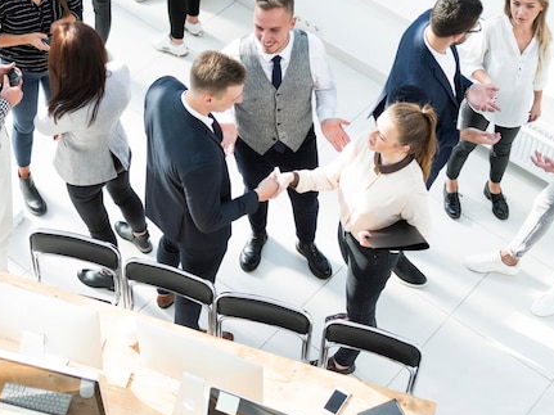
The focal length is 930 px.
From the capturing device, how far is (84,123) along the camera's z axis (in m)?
4.26

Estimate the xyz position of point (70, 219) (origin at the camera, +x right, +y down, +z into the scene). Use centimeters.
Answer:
(-123, 7, 558)

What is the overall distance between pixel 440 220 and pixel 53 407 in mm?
2858

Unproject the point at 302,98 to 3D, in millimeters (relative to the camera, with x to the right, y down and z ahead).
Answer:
(121, -515, 4396)

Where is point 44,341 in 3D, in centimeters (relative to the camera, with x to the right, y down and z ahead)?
(-95, 55, 382)

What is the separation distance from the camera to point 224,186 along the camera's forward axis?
13.4 feet

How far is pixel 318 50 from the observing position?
4.32 metres

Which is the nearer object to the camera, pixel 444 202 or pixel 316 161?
pixel 316 161

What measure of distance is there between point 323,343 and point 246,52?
4.56ft

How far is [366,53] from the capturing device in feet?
20.6

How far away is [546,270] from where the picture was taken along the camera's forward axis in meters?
5.42

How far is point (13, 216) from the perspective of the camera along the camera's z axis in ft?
17.2

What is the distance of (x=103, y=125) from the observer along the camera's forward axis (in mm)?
4340

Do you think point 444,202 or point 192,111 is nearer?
point 192,111

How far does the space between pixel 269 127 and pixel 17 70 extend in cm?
138

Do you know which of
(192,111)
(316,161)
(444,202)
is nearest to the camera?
(192,111)

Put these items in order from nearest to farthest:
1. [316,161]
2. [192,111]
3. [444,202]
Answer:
[192,111]
[316,161]
[444,202]

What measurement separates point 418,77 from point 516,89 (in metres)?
0.86

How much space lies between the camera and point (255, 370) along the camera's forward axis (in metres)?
3.54

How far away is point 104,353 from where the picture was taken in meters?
4.08

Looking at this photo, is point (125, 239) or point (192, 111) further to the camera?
point (125, 239)

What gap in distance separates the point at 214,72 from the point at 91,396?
1.33 metres

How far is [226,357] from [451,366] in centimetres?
185
